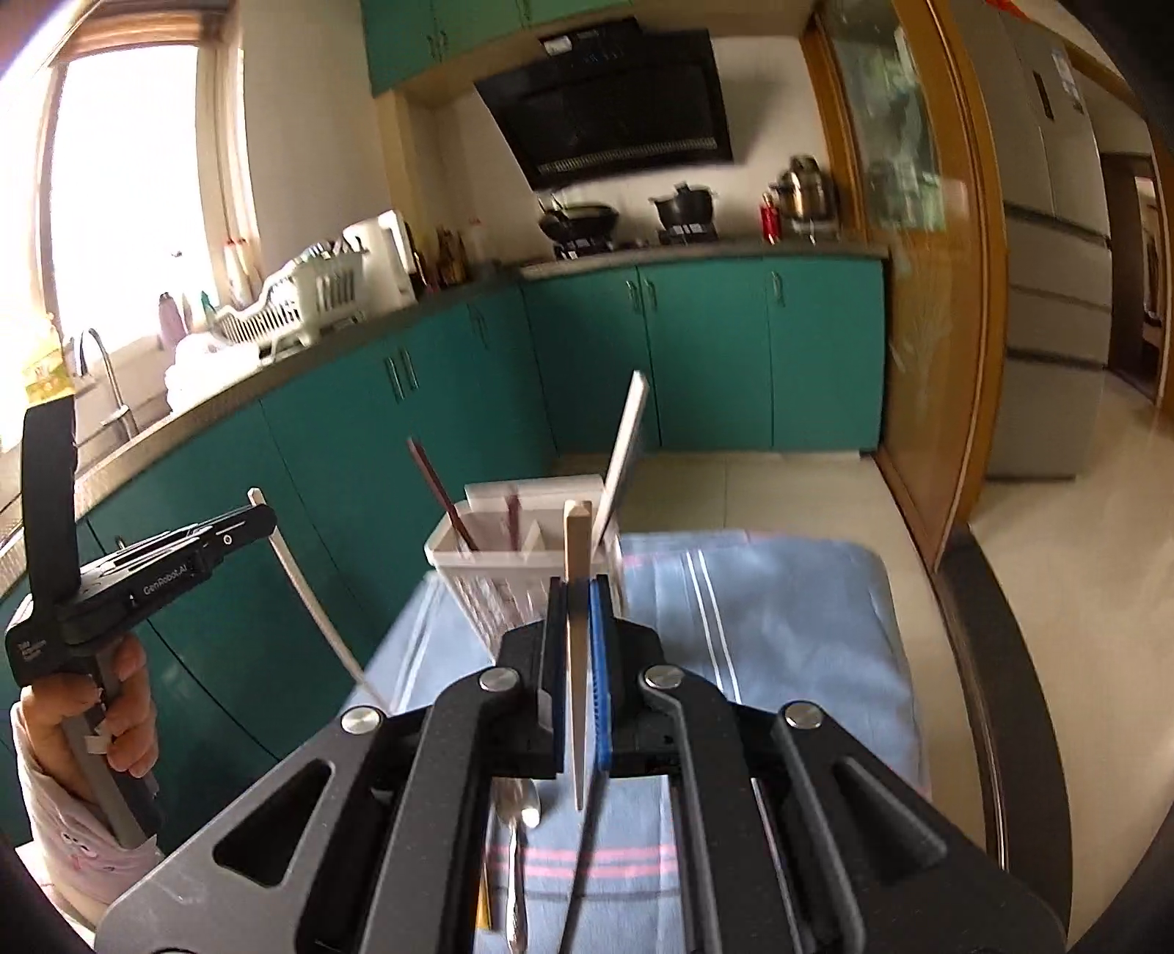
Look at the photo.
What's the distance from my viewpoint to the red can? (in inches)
about 58.9 in
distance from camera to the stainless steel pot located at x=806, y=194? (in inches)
about 52.2 in
